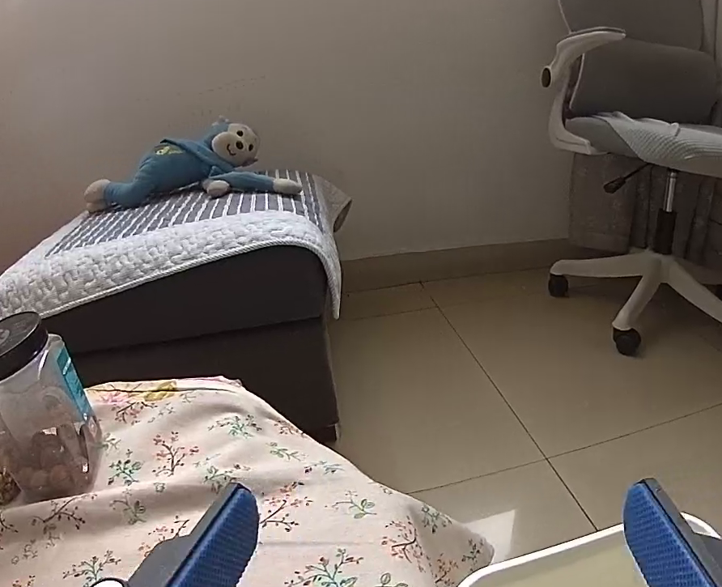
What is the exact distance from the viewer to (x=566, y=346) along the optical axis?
103.2 cm

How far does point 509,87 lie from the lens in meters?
1.232

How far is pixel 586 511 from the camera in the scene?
2.041 ft

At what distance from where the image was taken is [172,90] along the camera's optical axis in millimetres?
1104

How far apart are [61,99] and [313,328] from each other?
96.5cm

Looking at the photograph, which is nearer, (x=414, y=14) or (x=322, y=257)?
(x=322, y=257)

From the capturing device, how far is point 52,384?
38.1cm

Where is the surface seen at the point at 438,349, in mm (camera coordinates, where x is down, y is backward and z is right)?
(121, -1078, 168)

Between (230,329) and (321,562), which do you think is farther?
(230,329)

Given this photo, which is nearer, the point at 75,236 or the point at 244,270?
the point at 244,270

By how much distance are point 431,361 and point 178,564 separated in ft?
3.204

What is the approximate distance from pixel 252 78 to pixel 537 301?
3.012ft

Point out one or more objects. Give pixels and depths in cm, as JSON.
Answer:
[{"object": "floral tablecloth", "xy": [323, 549], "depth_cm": 33.1}]

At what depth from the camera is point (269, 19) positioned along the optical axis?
1079mm

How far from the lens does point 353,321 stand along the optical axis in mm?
1238

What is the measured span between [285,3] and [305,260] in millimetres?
791

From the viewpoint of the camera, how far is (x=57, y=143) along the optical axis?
1.084m

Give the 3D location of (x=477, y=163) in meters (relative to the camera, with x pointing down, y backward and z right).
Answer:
(-0.361, -1.309, 0.308)
